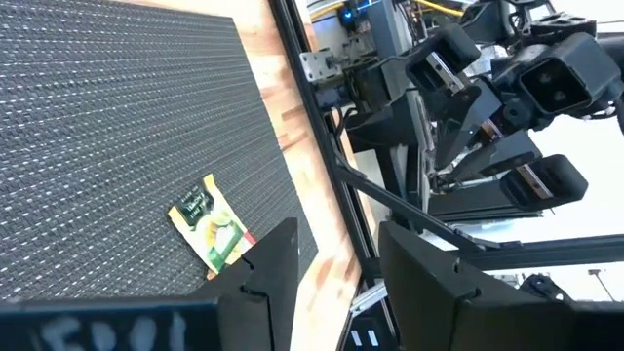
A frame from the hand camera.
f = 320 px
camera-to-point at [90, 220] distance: 0.211 m
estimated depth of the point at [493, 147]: 0.263 m
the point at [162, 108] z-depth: 0.283 m
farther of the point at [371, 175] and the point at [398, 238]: the point at [371, 175]
